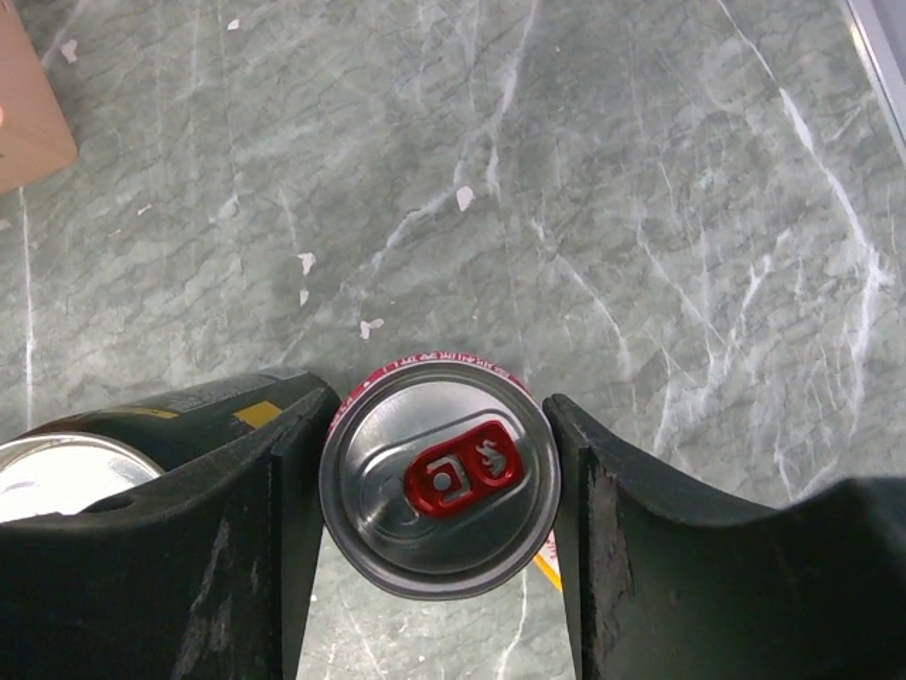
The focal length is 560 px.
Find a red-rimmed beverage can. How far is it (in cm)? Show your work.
Location: (439, 480)
Opposite edges: (425, 353), (452, 598)
Size in the image = sqrt((452 - 425)^2 + (598 - 353)^2) = 246 px
Physical size ≈ 5.0 cm
Depth = focal length * physical size / size in the image = 560 * 5.0 / 246 = 11.4 cm
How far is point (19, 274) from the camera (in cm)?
25.3
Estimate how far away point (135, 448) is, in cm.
10.7
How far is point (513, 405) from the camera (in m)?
0.118
